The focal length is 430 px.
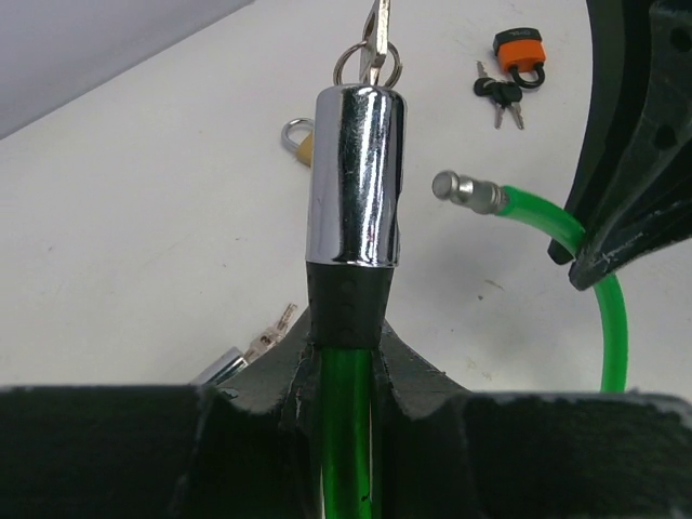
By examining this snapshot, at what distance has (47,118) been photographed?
18.35 inches

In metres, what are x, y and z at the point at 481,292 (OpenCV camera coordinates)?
(0.105, 0.022, 0.330)

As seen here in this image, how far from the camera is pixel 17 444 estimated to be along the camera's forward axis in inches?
1.24

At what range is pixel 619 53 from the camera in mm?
144

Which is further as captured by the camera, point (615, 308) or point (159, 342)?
point (159, 342)

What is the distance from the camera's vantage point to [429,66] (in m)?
0.457

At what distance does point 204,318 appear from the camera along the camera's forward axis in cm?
33.8

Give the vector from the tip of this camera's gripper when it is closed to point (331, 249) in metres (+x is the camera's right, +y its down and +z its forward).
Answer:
(-0.004, -0.021, -0.052)

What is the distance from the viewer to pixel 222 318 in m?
0.337

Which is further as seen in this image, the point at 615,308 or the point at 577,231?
the point at 615,308

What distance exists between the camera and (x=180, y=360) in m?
0.323

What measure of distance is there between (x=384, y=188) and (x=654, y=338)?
30.5cm

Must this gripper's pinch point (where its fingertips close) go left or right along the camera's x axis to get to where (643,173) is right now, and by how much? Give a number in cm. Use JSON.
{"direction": "right", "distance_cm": 10.7}

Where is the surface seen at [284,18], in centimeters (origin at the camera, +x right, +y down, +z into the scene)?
(-7.6, -30.3, 51.9)

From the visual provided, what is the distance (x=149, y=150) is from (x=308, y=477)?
43.3cm

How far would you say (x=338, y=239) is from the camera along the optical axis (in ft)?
0.316

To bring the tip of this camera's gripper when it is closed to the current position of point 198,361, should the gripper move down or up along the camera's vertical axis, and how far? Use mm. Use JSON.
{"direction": "down", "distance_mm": 56}

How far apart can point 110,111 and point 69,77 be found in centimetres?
8.4

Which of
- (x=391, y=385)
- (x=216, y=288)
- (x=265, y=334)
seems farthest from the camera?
(x=216, y=288)

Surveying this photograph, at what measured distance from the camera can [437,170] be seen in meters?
0.389

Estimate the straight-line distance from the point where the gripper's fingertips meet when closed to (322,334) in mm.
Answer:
47

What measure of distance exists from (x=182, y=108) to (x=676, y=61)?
1.462 ft

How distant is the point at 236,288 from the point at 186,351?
0.062m

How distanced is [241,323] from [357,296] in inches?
9.94

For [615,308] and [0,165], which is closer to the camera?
[615,308]

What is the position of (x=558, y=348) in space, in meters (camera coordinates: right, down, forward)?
(0.154, 0.061, 0.305)

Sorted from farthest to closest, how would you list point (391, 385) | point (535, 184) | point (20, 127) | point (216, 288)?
point (20, 127) → point (535, 184) → point (216, 288) → point (391, 385)
